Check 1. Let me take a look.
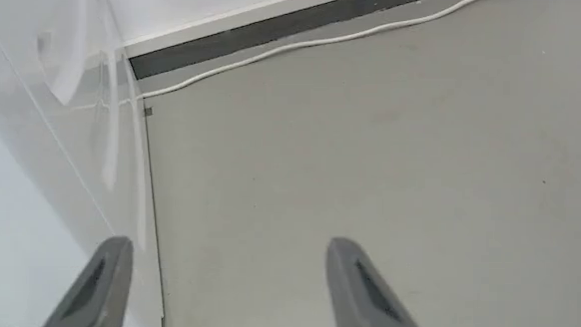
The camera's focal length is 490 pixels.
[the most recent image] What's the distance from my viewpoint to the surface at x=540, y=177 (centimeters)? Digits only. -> 61.3
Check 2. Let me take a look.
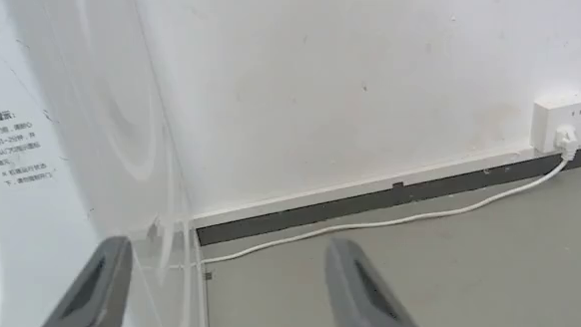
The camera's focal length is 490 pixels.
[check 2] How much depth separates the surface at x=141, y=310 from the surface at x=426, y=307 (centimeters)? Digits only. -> 39.5
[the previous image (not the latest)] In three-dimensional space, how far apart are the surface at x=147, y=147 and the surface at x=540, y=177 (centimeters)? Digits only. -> 51.7
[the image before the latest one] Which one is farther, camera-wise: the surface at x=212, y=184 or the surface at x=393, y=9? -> surface at x=393, y=9
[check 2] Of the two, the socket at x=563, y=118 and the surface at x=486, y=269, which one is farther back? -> socket at x=563, y=118
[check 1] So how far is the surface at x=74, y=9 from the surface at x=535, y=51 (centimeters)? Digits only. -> 62.8
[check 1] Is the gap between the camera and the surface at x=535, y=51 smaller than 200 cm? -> Yes
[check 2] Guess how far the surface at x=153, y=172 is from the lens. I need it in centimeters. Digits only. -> 55.5
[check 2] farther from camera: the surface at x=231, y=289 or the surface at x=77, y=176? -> surface at x=231, y=289
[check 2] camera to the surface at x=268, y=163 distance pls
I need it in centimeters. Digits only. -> 90.7
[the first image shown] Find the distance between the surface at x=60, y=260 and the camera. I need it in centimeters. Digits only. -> 32.1
